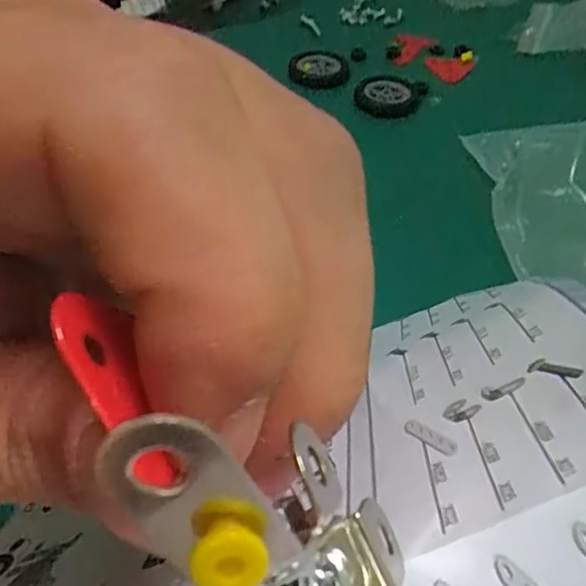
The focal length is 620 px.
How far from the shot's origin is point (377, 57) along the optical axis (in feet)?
1.329

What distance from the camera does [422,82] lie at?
0.381 m

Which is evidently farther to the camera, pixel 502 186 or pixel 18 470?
pixel 502 186

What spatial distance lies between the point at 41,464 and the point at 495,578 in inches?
2.23

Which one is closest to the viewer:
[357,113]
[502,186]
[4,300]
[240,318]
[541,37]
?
[240,318]

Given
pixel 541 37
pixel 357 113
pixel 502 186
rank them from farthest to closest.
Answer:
pixel 541 37, pixel 357 113, pixel 502 186

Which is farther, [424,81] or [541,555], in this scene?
[424,81]

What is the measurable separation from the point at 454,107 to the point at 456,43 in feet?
0.238

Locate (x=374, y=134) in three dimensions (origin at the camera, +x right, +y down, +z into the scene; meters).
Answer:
(0.048, -0.093, 0.362)

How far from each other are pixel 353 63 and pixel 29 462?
36.0 cm

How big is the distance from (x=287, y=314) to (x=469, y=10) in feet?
1.495

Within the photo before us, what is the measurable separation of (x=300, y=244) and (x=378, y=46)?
389 mm

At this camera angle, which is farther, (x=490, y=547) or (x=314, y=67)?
(x=314, y=67)

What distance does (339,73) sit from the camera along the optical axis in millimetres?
385

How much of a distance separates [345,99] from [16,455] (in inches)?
13.33

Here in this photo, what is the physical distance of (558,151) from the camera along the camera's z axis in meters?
0.309

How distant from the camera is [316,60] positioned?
39.4 cm

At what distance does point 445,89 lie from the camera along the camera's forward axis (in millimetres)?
384

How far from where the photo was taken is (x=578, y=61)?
40.5 cm

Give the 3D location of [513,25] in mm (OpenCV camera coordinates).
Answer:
(154, -187, 434)

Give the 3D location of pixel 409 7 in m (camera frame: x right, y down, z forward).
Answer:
(0.085, -0.209, 0.455)

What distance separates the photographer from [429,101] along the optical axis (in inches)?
14.62

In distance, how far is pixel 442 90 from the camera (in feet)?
1.257
